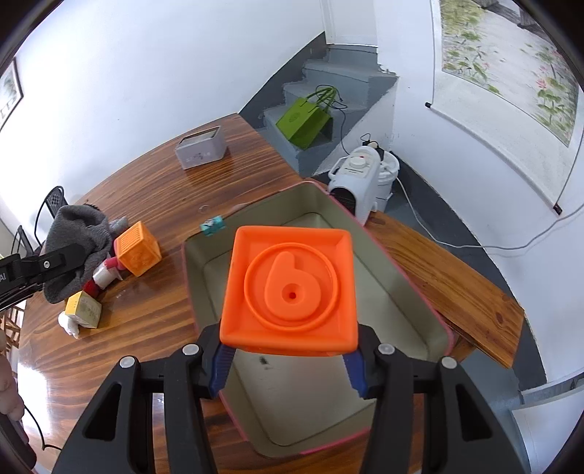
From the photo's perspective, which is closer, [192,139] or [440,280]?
[192,139]

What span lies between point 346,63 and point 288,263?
1876mm

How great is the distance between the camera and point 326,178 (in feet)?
4.249

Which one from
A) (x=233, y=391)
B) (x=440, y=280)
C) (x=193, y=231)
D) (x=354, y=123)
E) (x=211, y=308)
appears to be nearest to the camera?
(x=233, y=391)

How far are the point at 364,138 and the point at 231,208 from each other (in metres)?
0.990

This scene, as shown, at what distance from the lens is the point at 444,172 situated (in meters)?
0.892

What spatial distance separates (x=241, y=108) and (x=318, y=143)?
3.145ft

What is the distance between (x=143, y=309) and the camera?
26.0cm

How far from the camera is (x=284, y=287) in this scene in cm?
8.1

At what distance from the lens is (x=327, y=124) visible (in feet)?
3.536

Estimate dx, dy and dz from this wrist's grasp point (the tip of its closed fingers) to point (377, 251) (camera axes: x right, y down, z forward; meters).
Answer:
(0.083, -0.035, 0.068)

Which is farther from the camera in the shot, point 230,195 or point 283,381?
point 230,195

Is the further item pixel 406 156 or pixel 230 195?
pixel 406 156

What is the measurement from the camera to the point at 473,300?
1.517 ft

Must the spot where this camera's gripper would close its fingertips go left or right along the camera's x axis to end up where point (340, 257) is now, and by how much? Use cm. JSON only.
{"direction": "right", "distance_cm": 2.1}

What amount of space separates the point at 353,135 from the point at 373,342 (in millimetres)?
1305

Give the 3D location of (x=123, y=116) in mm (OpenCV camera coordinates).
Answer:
(-1379, -1113, 1258)

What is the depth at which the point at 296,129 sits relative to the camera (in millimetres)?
1045

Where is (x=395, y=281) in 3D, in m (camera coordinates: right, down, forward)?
(0.101, 0.030, 0.190)

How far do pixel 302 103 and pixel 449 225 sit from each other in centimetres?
106.2

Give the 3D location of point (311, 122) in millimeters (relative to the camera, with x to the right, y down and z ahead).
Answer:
(123, -651, 1018)

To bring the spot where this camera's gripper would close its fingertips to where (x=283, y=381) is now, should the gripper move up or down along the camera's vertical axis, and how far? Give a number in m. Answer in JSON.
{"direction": "down", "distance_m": 0.088}

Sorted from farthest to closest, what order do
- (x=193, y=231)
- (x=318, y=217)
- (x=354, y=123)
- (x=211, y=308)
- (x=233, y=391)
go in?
(x=354, y=123) > (x=193, y=231) > (x=318, y=217) > (x=211, y=308) > (x=233, y=391)

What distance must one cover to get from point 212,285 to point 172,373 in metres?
0.210

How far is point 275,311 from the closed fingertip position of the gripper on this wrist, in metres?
0.054

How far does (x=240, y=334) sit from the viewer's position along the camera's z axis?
0.078 m

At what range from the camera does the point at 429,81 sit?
2.209 ft
